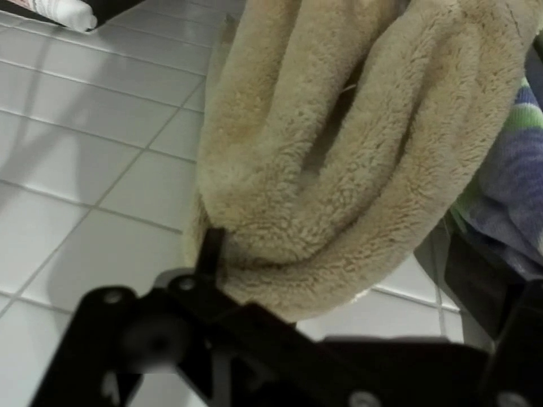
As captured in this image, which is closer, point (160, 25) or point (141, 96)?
point (141, 96)

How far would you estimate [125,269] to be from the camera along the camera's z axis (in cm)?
24.0

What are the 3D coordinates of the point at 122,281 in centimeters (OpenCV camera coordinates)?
(-8.4, 4.4, 23.3)

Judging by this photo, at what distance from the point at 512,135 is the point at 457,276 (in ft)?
0.39

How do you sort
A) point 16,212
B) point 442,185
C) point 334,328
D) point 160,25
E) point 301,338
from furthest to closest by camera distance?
point 160,25, point 16,212, point 334,328, point 442,185, point 301,338

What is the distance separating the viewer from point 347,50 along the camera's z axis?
0.22 m

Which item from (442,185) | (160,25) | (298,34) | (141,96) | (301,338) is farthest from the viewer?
(160,25)

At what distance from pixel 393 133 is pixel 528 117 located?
107 millimetres

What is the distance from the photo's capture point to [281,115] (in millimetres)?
179

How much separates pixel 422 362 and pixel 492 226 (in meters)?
0.16

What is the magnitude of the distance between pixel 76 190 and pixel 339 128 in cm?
18.9

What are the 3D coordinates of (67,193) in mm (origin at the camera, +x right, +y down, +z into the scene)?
(-138, -7, 278)

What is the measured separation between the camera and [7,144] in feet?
1.00

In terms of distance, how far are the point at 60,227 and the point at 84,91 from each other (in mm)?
170

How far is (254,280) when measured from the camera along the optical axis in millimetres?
161

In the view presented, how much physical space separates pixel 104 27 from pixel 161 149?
245 millimetres

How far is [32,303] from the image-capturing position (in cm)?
21.5

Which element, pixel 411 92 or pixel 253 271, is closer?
pixel 253 271

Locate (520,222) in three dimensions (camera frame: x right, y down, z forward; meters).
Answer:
(0.121, 0.009, 0.205)

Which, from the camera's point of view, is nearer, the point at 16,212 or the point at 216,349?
the point at 216,349

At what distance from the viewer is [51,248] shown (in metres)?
0.24

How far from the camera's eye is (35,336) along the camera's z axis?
0.665ft

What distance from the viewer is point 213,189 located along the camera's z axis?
0.562 feet
